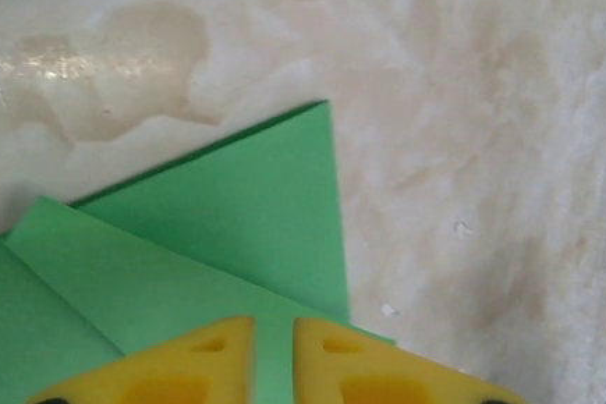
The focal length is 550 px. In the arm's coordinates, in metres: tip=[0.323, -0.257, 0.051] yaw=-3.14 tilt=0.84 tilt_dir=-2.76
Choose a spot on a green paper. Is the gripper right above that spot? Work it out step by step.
Green paper: pixel (138, 291)
Spot straight below the gripper: (157, 282)
Error right in the picture ≈ -0.004 m
Error up in the picture ≈ -0.001 m
Picture right, in the arm's axes = (cos(yaw), sin(yaw)) = (cos(-3.14), sin(-3.14)) = (-1.000, -0.002)
Picture up, in the arm's axes = (-sin(yaw), cos(yaw)) = (0.002, -1.000)
Move = error right × picture right + error up × picture up = -0.004 × (-1.000, -0.002) + (-0.001) × (0.002, -1.000) = (0.004, 0.001) m
Target = tip + move = (0.323, -0.257) + (0.004, 0.001) = (0.327, -0.256) m
Distance to move = √(0.004² + 0.001²) = 0.004 m
Lined up (within 0.02 m)? 0.004 < 0.02, so yes
